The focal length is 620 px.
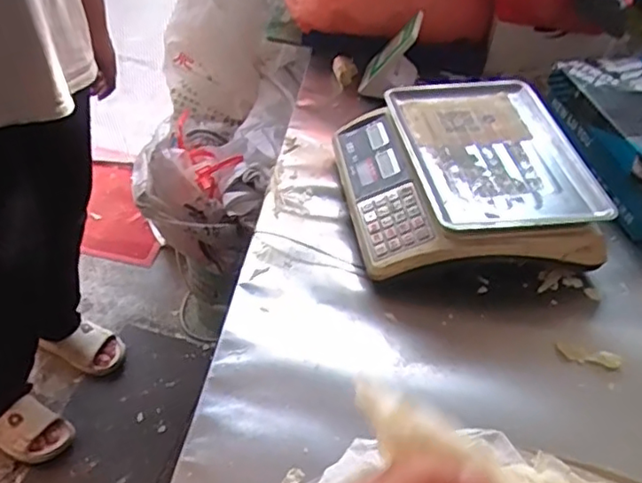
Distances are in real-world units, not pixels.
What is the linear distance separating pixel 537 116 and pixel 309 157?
1.230 feet

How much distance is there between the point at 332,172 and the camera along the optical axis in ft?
3.440

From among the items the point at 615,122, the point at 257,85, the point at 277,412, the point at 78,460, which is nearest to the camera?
the point at 277,412

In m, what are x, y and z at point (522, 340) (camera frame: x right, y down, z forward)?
(0.262, 0.128, 0.810)

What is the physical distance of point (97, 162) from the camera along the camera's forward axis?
218.0cm

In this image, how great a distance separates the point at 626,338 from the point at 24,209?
0.959 meters

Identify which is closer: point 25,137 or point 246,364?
point 246,364

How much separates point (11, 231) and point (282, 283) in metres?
0.539

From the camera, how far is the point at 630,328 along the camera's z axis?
33.06 inches

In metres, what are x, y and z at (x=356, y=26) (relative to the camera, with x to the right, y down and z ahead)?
(0.073, -0.436, 1.266)

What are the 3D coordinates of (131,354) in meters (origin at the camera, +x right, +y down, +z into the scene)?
(-0.510, 0.305, 1.684)

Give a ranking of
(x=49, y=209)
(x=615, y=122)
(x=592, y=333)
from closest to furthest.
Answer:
(x=592, y=333) → (x=615, y=122) → (x=49, y=209)

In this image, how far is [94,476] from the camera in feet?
4.673

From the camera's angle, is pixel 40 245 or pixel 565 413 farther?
pixel 40 245

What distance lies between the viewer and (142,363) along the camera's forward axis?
167.9 centimetres

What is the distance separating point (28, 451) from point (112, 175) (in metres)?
1.070

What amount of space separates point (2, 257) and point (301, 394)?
693 mm

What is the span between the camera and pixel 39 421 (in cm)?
142.5

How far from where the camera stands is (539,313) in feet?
2.768

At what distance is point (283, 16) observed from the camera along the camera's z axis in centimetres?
142.7

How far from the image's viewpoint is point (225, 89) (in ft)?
5.209

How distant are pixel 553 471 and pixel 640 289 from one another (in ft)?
1.296

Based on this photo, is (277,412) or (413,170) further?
(413,170)
